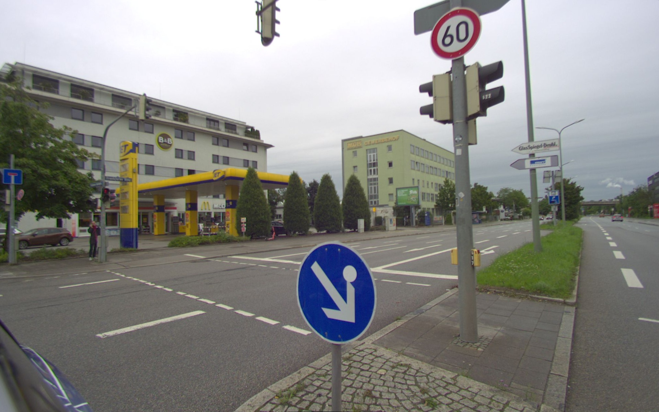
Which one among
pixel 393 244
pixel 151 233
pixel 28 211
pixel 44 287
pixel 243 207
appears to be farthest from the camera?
pixel 151 233

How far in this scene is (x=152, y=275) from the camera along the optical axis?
11.2 metres

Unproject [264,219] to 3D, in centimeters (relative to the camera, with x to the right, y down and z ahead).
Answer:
(-445, 105, 2551)

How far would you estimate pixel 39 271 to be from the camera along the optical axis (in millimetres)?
12990

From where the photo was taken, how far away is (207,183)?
2909cm

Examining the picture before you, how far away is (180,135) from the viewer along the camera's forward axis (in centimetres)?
4974

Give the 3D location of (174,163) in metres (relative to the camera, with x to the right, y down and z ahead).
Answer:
(-21.18, -5.64, 48.49)

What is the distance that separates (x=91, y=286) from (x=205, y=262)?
5216 mm

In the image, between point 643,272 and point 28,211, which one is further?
point 28,211

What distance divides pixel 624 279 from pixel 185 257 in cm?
1618

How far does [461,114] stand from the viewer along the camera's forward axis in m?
4.06

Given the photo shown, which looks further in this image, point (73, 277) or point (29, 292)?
point (73, 277)

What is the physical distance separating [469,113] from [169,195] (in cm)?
3922

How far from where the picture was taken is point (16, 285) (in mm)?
10137

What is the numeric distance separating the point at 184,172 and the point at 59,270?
1504 inches

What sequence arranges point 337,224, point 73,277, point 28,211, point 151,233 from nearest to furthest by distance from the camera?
point 73,277 → point 28,211 → point 337,224 → point 151,233

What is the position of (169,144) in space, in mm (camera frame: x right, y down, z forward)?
(-21657, -8277, 47940)

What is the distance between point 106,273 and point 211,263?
369cm

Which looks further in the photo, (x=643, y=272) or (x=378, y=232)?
(x=378, y=232)

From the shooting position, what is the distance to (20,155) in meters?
15.4

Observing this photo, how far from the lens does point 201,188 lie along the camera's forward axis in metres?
32.3

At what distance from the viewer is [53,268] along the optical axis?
13687 mm

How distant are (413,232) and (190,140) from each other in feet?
121
